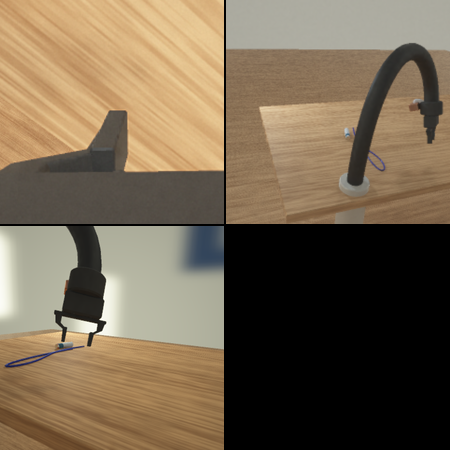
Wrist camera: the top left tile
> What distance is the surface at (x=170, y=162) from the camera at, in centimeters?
About 23.1 centimeters.
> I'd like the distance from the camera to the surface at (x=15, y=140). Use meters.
1.327 meters.
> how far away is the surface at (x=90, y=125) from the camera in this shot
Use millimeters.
I'd say 234 millimeters.
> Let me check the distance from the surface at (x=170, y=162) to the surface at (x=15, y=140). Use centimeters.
It comes to 115.3 centimeters.
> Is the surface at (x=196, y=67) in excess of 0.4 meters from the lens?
No
